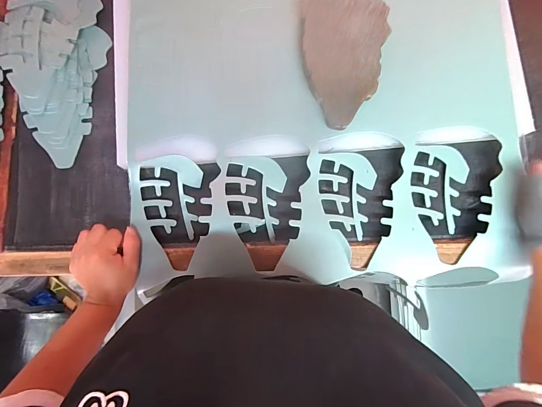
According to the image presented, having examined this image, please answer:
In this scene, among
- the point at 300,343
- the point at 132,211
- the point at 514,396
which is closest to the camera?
the point at 300,343

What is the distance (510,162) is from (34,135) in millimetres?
691

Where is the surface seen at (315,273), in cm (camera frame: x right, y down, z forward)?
(5.7, 9.3, 41.0)

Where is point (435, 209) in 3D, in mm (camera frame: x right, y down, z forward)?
(235, 10, 461)

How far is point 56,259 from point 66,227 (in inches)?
1.91

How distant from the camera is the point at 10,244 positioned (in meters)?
0.42

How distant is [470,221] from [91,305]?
0.53m

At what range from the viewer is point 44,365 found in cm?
32.7

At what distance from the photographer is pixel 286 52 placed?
1.498ft

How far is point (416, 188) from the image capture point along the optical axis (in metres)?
0.46

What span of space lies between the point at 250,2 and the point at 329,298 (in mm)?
426

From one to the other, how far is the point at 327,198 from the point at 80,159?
37.6 cm

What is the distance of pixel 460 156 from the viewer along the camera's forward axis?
47.1 centimetres

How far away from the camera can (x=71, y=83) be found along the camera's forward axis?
1.472 ft

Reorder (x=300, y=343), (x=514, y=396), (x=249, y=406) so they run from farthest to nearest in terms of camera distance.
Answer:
(x=514, y=396)
(x=300, y=343)
(x=249, y=406)

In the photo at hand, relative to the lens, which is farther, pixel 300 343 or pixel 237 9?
pixel 237 9

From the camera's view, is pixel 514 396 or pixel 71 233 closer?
pixel 514 396

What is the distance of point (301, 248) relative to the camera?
41.4 cm

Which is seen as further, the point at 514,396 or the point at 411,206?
the point at 411,206

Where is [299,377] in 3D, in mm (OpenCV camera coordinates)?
(18, 112, 197)

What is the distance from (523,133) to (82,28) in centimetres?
67.0

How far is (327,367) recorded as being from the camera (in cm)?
20.6

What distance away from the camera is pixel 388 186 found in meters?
0.46
